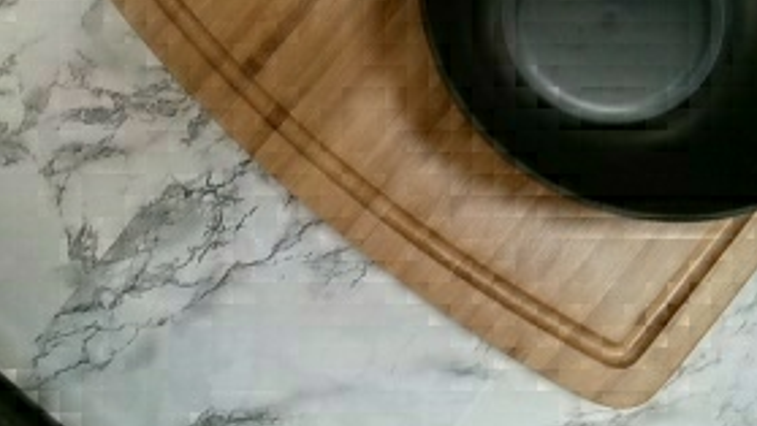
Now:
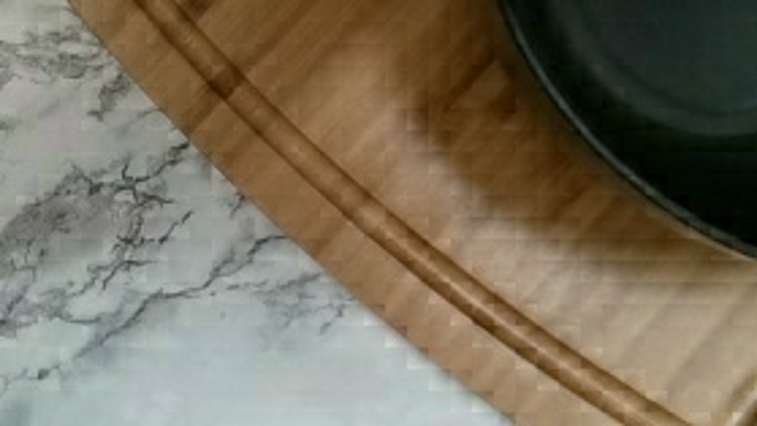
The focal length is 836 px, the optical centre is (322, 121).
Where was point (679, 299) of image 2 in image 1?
[596, 253]
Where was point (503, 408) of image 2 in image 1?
[478, 332]
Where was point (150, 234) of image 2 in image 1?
[229, 223]
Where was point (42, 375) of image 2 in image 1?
[161, 323]
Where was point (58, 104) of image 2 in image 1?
[159, 135]
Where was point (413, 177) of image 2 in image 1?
[410, 176]
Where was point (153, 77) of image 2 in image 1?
[226, 116]
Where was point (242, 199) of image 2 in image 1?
[291, 197]
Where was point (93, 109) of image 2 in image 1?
[184, 138]
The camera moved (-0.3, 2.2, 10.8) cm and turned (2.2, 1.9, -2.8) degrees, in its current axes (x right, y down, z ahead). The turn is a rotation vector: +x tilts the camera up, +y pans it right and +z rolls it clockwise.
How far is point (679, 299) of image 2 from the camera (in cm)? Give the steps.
Match in image 1: (596, 253)
Lens distortion: small
With the camera's turn undone = (596, 253) rotated by (-2.2, -1.9, 2.8) degrees = (560, 297)
Shift in x = 560 - 679 = -119 px
Pixels from centre = 560 - 322 = 238 px
Depth = (focal length * move right - pixels from centre * move ahead) / shift = (836 * (-0.3) - 238 * 10.8) / (-119) = (-250.8 - 2570.4) / (-119) = -2821.2 / (-119) = 23.7 cm
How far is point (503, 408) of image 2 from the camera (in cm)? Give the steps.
Match in image 1: (478, 332)
Lens distortion: small
With the camera's turn undone = (478, 332) rotated by (-2.2, -1.9, 2.8) degrees = (440, 372)
Shift in x = 440 - 503 = -63 px
Pixels from centre = 440 - 322 = 118 px
Depth = (focal length * move right - pixels from centre * move ahead) / shift = (836 * (-0.3) - 118 * 10.8) / (-63) = (-250.8 - 1274.4) / (-63) = -1525.2 / (-63) = 24.2 cm
